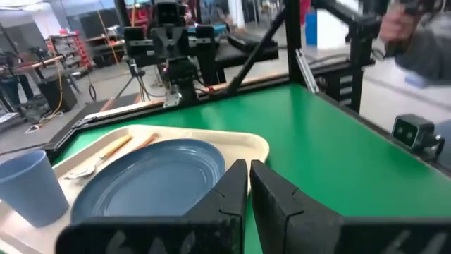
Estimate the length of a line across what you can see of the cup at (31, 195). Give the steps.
True size ≈ 12.3 cm
Endpoints: (14, 158), (45, 225)
Size in the image = √((45 - 14)² + (225 - 158)²) = 74 px
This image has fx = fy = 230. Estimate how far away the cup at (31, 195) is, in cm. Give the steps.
Depth = focal length · true size / size in the image = 230 · 12.3 / 74 = 38.2 cm
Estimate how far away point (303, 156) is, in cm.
43.3
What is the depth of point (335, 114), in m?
0.552
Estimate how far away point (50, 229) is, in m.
0.373
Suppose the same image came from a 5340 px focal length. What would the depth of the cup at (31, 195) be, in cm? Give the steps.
Depth = focal length · true size / size in the image = 5340 · 12.3 / 74 = 887.6 cm
